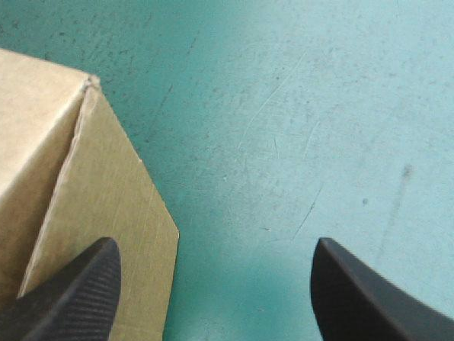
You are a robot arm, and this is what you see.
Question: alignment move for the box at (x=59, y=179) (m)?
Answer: left 0.043 m and up 0.033 m

